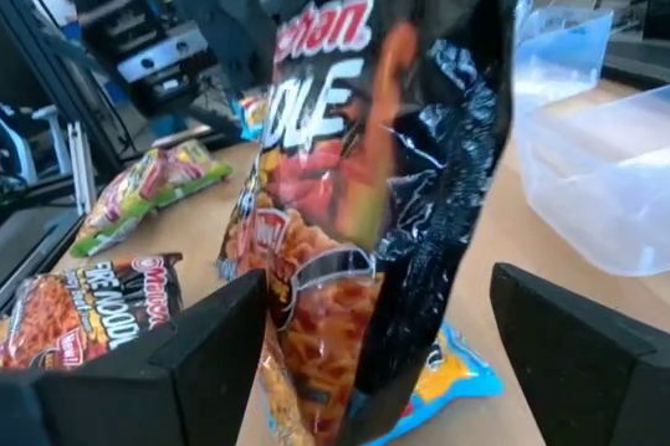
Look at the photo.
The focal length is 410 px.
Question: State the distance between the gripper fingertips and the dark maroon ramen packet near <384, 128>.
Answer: 4.4 cm

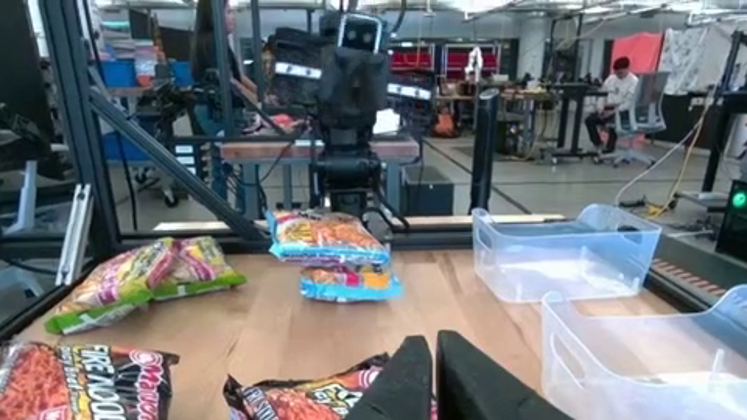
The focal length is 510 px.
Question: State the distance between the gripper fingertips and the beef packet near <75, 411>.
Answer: 27.8 cm

